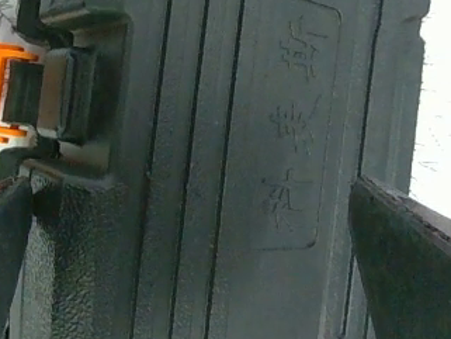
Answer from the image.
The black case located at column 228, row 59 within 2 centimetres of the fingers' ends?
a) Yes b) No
b) No
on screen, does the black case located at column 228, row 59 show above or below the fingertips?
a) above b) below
a) above
